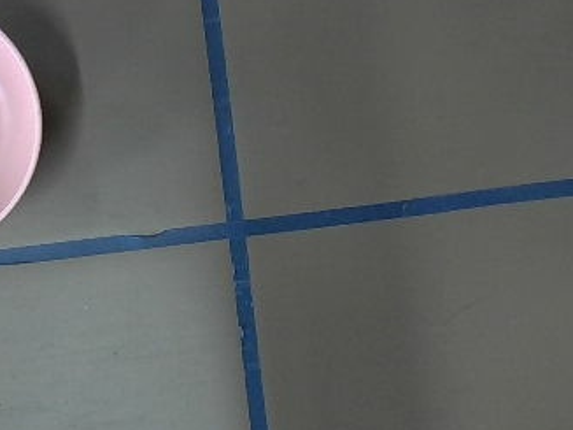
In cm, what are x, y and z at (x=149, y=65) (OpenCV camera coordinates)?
(-7.8, -8.5, 45.7)

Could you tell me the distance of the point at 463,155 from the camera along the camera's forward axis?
0.479 m

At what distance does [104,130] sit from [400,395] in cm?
23.3

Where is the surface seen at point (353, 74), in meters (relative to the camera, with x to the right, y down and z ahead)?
(0.038, -0.081, 0.468)

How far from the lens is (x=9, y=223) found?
0.461 meters

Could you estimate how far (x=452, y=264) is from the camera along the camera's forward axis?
1.594 ft

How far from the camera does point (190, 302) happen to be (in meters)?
0.475

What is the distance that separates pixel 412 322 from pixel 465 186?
0.278 feet

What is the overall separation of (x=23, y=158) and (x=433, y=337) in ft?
0.842

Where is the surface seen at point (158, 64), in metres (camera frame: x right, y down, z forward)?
(-0.073, -0.087, 0.457)

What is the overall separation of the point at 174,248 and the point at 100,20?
0.453 feet

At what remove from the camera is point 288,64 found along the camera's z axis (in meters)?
0.464

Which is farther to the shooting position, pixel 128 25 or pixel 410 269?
pixel 410 269

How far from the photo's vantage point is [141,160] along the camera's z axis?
1.519 ft

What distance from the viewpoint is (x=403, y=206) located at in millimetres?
480

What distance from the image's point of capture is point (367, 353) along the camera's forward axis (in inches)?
19.21

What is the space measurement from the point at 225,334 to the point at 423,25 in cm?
21.2

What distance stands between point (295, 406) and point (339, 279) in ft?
0.261

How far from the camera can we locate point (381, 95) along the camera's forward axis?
471mm
